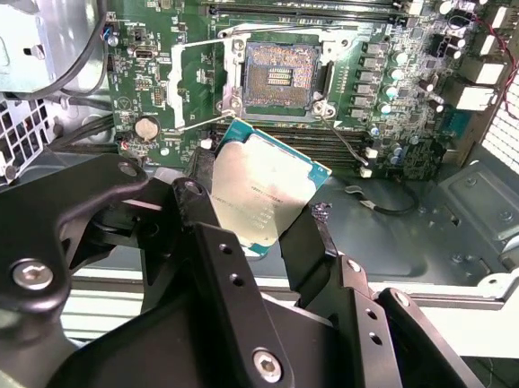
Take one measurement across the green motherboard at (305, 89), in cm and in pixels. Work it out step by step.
Physical size ≈ 30.2 cm
Opposite edges: (110, 89), (494, 89)
Size in pixels = 494 − 110 = 384 px
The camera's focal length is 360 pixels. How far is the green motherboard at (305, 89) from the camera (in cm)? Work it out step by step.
Distance from the camera = focal length × physical size / size in pixels = 360 × 30.2 / 384 = 28.3 cm
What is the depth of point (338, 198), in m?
0.324
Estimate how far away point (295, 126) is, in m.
0.315
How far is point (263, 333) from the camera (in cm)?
6.8
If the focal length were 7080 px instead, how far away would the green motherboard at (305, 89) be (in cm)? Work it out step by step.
Distance from the camera = focal length × physical size / size in pixels = 7080 × 30.2 / 384 = 556.8 cm
